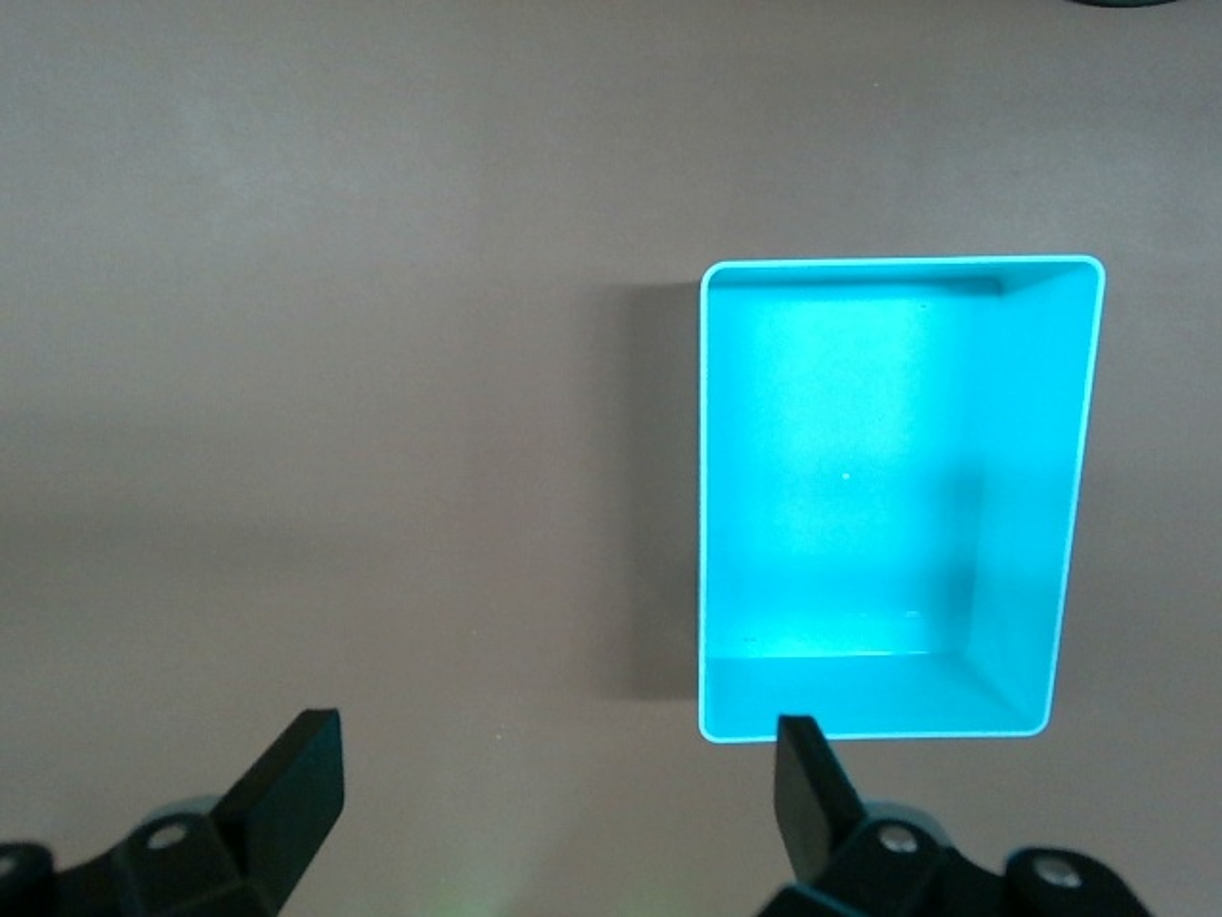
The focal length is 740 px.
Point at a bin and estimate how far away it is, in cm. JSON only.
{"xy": [896, 501], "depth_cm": 57.0}
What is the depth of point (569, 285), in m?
0.538
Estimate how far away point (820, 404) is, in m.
0.555
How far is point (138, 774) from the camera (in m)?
0.626
